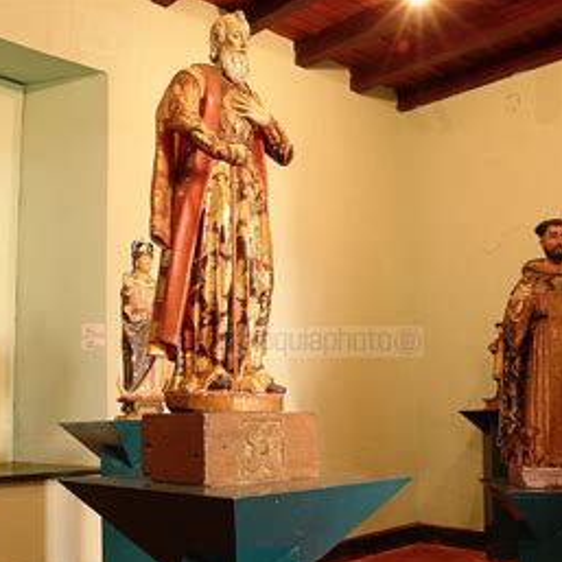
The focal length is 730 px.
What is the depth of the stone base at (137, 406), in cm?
320.7
